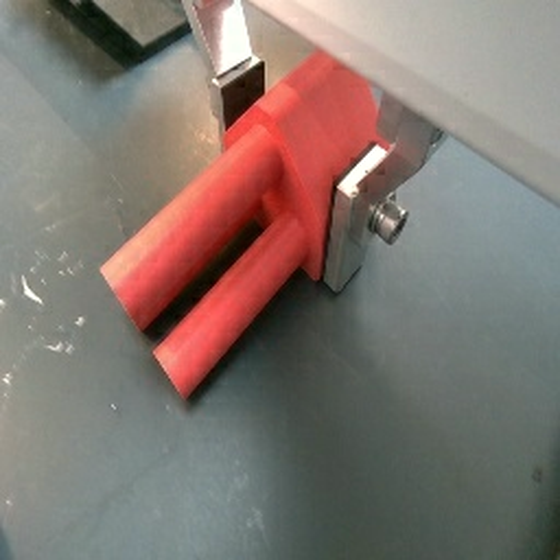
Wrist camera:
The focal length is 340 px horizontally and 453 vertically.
Work out how far the point at column 176, row 370 is from the camera's viewpoint.
Options: 41 centimetres | 11 centimetres | 17 centimetres | 26 centimetres

11 centimetres

What's the z-distance of the point at column 445, row 523 from the camera?
Options: 6 centimetres | 2 centimetres | 10 centimetres | 4 centimetres

10 centimetres

Which is nearer to us in this shot, the point at column 272, row 357 or the point at column 160, row 512?
Options: the point at column 272, row 357 | the point at column 160, row 512

the point at column 160, row 512

Does the point at column 60, row 147 lie beyond 8 centimetres of the camera?
Options: Yes | No

Yes

Is the point at column 101, row 180 more in the foreground than the point at column 322, row 167?
Options: Yes | No

No

